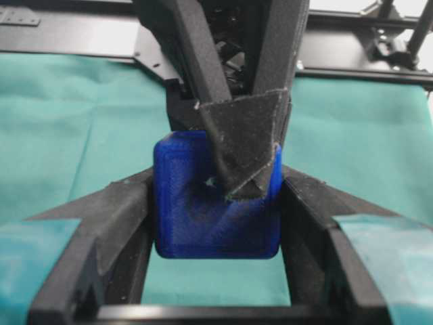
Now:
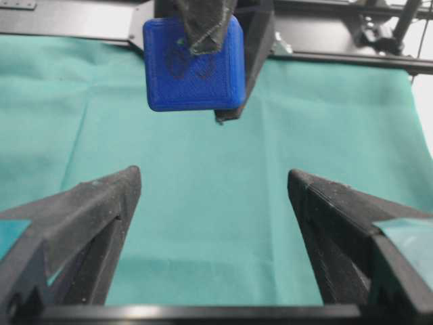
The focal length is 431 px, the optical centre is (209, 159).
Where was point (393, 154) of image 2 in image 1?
[410, 176]
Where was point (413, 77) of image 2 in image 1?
[428, 93]
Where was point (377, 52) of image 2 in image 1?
[391, 67]
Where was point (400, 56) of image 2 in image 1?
[416, 71]
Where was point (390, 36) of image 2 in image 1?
[404, 50]
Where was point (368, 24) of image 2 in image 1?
[381, 37]
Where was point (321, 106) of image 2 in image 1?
[334, 125]
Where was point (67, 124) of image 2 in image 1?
[70, 146]
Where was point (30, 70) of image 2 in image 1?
[33, 89]
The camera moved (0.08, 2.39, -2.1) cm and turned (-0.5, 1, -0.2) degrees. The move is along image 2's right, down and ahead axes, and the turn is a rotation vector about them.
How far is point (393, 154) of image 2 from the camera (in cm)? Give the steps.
In image 1: (410, 176)
Lens distortion: small
Without the rotation = (410, 176) rotated by (0.5, -1, 0.2) degrees = (401, 173)
Disparity in y = 173 - 154 = 19 px
Pixels from centre = 173 - 159 = 14 px
Depth = (focal length * move down - pixels from centre * move ahead) / disparity = (431 * 2.39 - 14 * (-2.1)) / 19 = (1030.09 - (-29.4)) / 19 = 1059.49 / 19 = 55.8 cm
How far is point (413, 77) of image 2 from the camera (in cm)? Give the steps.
In image 1: (428, 93)
Lens distortion: small
Without the rotation = (428, 93) rotated by (0.5, -1, 0.2) degrees = (419, 90)
Disparity in y = 90 - 77 = 13 px
Pixels from centre = 90 - 159 = -69 px
Depth = (focal length * move down - pixels from centre * move ahead) / disparity = (431 * 2.39 - (-69) * (-2.1)) / 13 = (1030.09 - 144.9) / 13 = 885.19 / 13 = 68.1 cm
